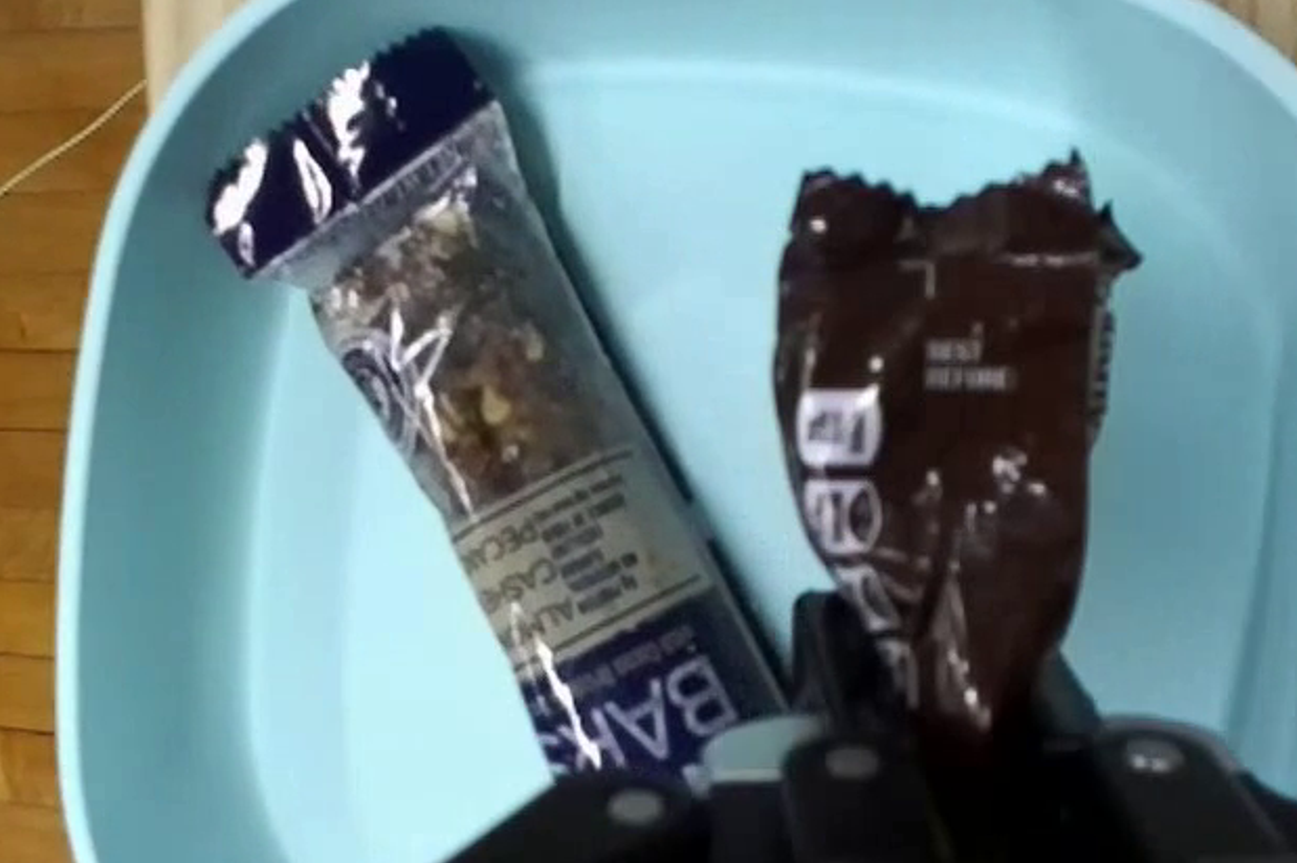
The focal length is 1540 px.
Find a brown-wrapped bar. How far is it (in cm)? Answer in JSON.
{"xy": [962, 403], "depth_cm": 13.3}
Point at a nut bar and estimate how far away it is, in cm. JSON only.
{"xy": [489, 380], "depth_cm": 21.8}
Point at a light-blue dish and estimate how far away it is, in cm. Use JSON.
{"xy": [1235, 633], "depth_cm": 21.2}
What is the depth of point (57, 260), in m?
1.216
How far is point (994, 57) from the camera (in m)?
0.206
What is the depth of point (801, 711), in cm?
15.6
